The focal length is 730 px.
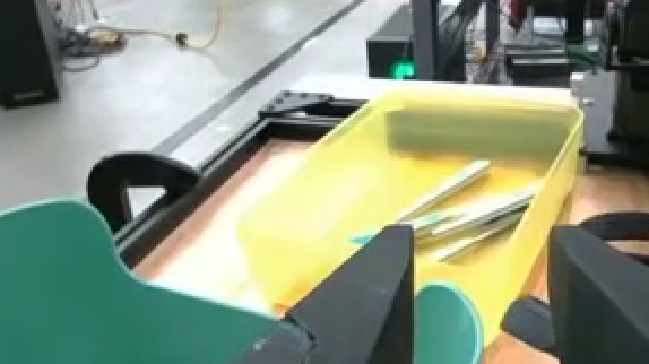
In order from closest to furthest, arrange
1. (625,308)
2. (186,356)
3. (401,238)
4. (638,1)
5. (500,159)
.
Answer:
(625,308), (401,238), (186,356), (638,1), (500,159)

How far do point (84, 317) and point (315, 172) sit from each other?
0.686ft

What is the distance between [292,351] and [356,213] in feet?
1.751

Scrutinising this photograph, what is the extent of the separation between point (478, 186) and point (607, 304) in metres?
0.552

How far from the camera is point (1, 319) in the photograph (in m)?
0.399

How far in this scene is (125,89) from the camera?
3.430 m

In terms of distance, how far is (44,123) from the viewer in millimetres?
3156

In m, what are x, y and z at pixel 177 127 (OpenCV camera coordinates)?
(-0.561, -0.216, 2.952)

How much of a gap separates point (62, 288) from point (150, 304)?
0.046 m

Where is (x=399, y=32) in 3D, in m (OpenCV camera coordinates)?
(0.226, -0.447, 2.163)

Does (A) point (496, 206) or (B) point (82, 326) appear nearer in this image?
(B) point (82, 326)

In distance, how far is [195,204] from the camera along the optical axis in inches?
24.97

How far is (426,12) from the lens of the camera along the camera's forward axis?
1790 millimetres

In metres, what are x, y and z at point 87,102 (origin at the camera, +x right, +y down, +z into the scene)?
(-1.017, -0.350, 3.329)

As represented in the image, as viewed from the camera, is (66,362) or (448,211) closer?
(66,362)

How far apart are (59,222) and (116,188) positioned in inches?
9.05

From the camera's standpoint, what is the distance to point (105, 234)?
0.422m

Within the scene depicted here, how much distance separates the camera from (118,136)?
2946 mm

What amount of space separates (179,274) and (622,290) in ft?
1.612

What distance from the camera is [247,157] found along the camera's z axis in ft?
2.330

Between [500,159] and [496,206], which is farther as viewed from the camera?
[500,159]

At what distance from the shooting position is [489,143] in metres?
0.661

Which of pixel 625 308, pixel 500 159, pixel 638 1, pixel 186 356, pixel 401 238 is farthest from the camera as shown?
pixel 500 159
